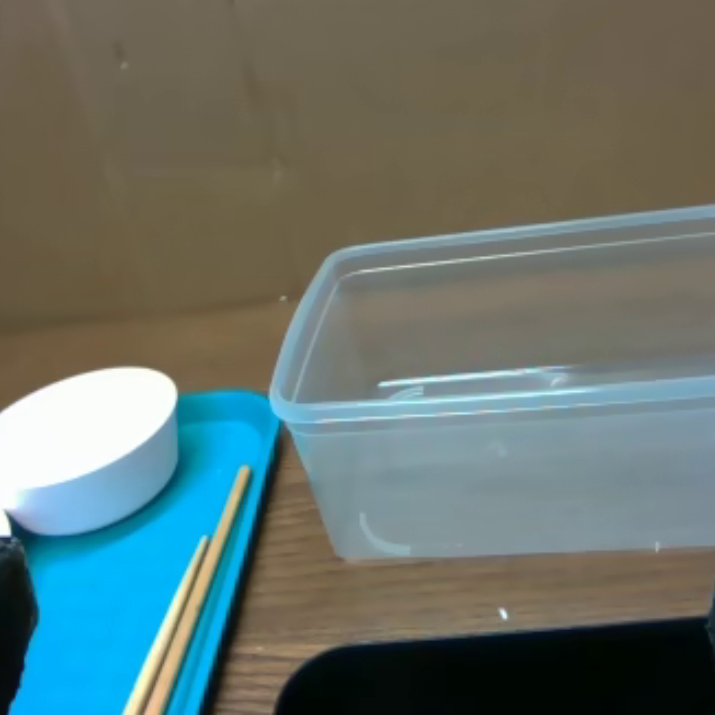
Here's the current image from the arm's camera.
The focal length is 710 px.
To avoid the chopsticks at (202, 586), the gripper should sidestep right.
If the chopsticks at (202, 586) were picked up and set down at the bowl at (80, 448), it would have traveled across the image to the left.
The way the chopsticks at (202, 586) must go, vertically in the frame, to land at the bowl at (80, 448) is up.
